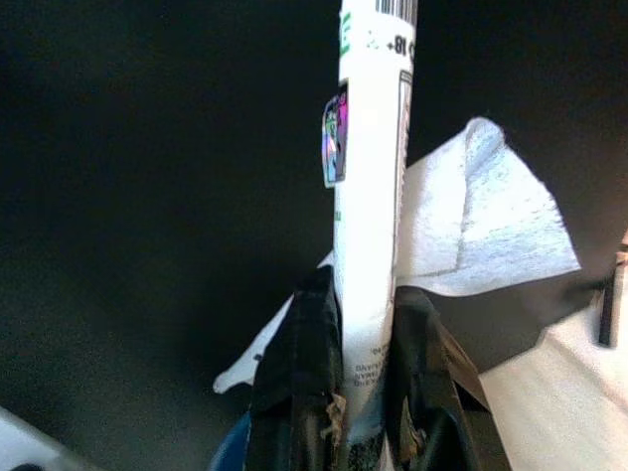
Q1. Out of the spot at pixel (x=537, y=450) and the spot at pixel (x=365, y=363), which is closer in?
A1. Of the spot at pixel (x=537, y=450) and the spot at pixel (x=365, y=363), the shallower in depth is the spot at pixel (x=365, y=363).

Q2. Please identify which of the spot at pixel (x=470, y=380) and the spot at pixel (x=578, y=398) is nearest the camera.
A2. Weighing the spot at pixel (x=470, y=380) against the spot at pixel (x=578, y=398) for camera distance, the nearer is the spot at pixel (x=470, y=380).

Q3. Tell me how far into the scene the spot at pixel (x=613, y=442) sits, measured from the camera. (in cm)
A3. The estimated depth of the spot at pixel (x=613, y=442) from the camera is 63.8 cm.

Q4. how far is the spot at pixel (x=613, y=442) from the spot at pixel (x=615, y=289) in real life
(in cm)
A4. The Euclidean distance from the spot at pixel (x=615, y=289) to the spot at pixel (x=613, y=442) measures 25.6 cm.

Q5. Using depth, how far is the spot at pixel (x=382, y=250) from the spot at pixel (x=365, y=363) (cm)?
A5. The spot at pixel (x=382, y=250) and the spot at pixel (x=365, y=363) are 2.2 cm apart.

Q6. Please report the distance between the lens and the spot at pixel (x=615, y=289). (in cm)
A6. From the lens, the spot at pixel (x=615, y=289) is about 72.3 cm away.

